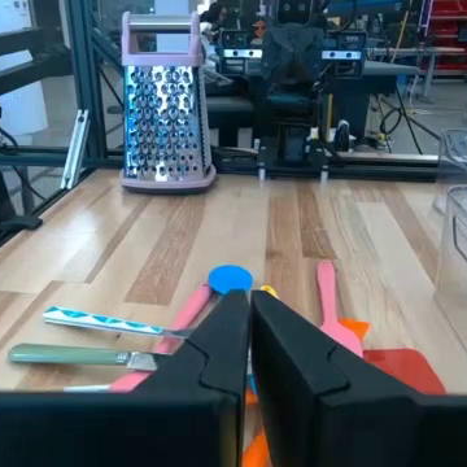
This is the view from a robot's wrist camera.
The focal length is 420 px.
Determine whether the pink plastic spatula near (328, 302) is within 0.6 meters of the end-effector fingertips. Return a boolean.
true
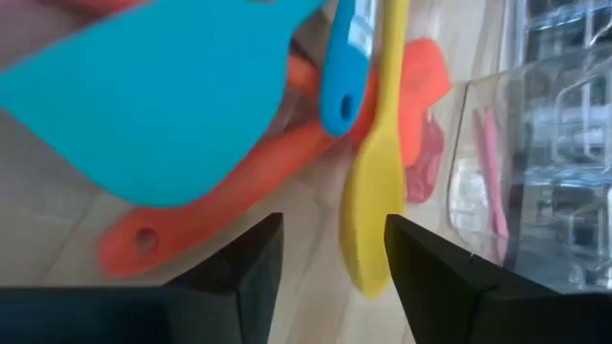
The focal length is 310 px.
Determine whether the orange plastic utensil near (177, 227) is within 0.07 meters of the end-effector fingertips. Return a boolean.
true
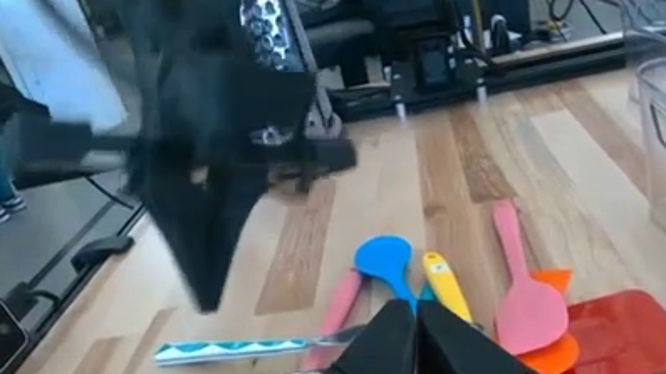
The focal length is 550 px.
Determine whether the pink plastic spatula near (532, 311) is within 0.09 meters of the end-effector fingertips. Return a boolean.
false
